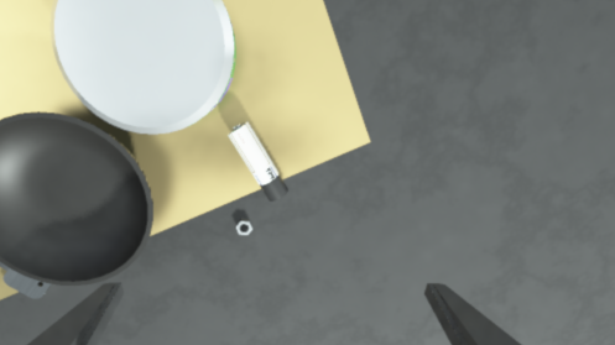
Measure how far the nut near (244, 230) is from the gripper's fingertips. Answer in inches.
4.2
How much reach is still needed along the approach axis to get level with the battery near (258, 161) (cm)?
9.1
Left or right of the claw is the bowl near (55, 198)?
left
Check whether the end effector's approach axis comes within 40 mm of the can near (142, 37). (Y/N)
N
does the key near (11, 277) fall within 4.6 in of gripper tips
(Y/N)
N
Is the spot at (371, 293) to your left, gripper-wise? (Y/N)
N
